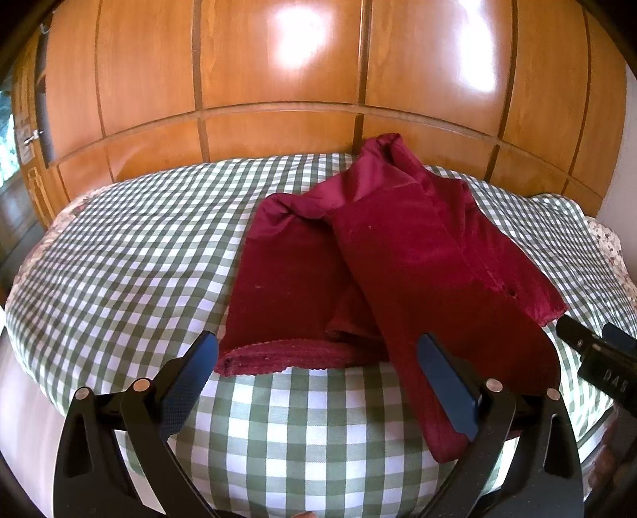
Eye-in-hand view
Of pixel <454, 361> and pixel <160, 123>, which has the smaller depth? Pixel <454, 361>.
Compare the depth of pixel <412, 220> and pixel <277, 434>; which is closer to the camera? Pixel <277, 434>.
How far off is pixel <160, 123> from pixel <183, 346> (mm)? 635 mm.
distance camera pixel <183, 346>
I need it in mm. 178 mm.
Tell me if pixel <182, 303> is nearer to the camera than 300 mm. Yep.
